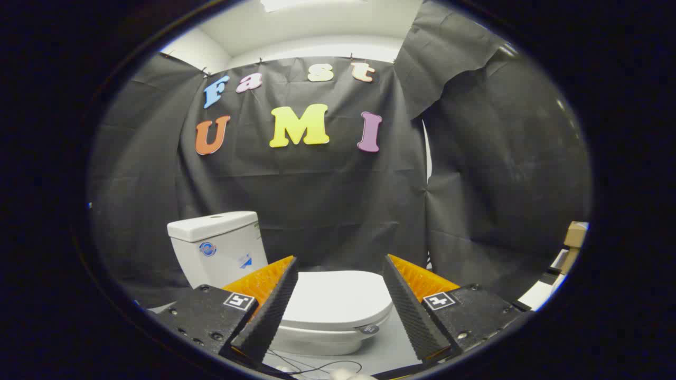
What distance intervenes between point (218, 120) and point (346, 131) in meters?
0.988

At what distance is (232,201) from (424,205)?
127.8cm

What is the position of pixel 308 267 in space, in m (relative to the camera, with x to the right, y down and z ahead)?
(-0.248, 0.616, 1.086)

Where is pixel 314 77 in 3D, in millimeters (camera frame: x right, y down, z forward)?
(-221, -1019, 1015)

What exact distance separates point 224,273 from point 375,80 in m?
1.619

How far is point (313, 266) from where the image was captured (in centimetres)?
108.9

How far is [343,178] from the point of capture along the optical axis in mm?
1093

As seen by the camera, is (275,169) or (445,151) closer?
(445,151)

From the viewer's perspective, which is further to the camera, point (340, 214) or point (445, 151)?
point (340, 214)

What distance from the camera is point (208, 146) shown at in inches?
35.67

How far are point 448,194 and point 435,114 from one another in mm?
550

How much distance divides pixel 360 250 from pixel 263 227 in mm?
688

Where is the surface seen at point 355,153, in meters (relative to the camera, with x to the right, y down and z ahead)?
(0.080, -0.292, 1.093)

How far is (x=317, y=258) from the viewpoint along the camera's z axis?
1093 mm

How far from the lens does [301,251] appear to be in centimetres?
108.2

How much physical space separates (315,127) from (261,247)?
0.882 m

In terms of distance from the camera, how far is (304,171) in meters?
1.054

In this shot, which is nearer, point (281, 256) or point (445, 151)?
point (445, 151)

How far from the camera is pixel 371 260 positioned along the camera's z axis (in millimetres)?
1078

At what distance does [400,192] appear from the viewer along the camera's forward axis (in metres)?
1.096

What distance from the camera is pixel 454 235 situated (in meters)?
0.748
